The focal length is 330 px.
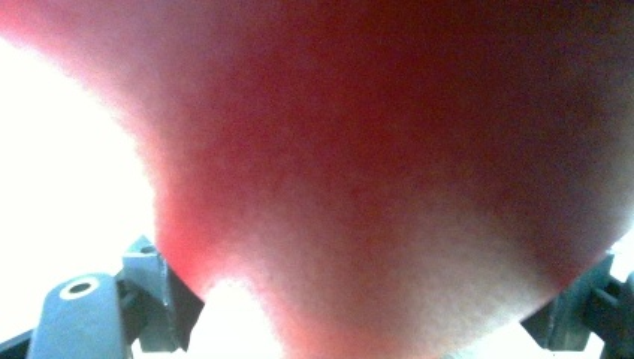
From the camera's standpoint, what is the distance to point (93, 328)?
5.9 centimetres

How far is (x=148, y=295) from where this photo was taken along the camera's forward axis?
7.7cm

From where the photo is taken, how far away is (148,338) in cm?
8.1

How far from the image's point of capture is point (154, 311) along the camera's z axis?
0.078m

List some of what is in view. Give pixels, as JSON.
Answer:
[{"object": "red cup", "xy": [389, 172]}]

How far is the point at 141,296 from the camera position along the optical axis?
7.7cm
